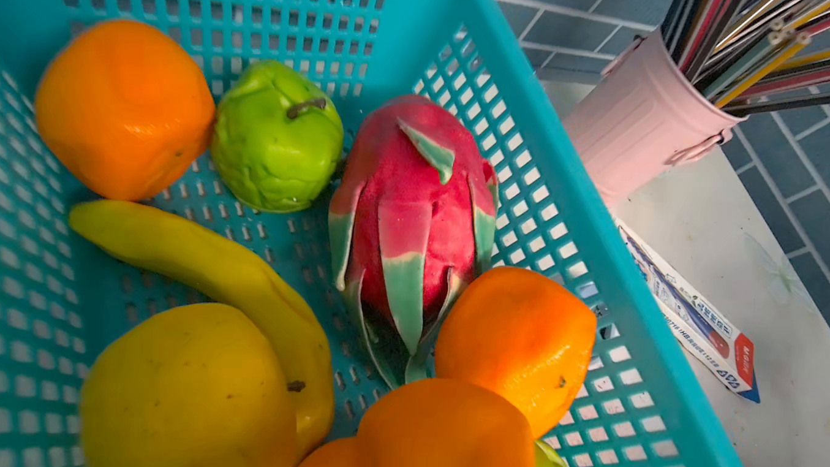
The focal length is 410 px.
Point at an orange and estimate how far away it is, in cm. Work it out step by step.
Pixel: (123, 96)
Opposite edges: (67, 167), (184, 50)
Size in the image = √((184 - 67)² + (167 - 50)²) = 165 px
True size ≈ 7.1 cm
Depth = focal length × true size / size in the image = 410 × 7.1 / 165 = 17.6 cm
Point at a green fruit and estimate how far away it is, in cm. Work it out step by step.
Pixel: (278, 127)
Opposite edges: (233, 194), (317, 86)
Size in the image = √((317 - 233)² + (194 - 86)²) = 137 px
True size ≈ 6.9 cm
Depth = focal length × true size / size in the image = 410 × 6.9 / 137 = 20.6 cm
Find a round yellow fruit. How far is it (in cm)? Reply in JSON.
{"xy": [188, 418], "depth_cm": 12.8}
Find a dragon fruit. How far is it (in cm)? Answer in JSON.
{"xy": [413, 206], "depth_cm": 18.8}
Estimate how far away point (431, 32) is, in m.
0.261
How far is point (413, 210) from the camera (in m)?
0.187
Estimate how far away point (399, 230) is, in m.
0.189
